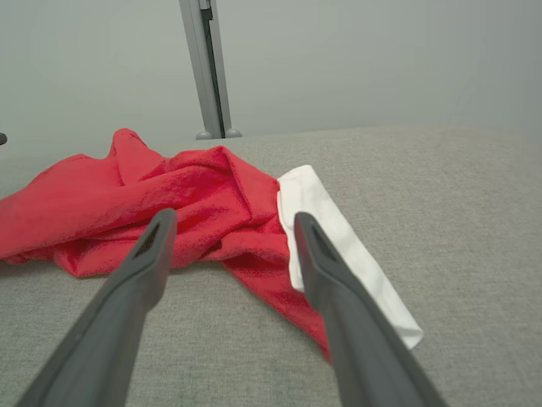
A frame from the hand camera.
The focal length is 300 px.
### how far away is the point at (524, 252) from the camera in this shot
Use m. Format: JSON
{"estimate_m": 0.226}

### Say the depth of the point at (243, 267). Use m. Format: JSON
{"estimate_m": 0.195}

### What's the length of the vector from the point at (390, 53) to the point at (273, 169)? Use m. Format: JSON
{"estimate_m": 0.433}

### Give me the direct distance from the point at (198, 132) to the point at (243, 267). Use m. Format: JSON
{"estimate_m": 0.549}

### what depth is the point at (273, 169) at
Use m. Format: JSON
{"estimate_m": 0.318}

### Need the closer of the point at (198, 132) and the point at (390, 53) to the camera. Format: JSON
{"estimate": "point at (390, 53)"}

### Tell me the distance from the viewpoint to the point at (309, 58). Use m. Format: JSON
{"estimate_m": 0.595}

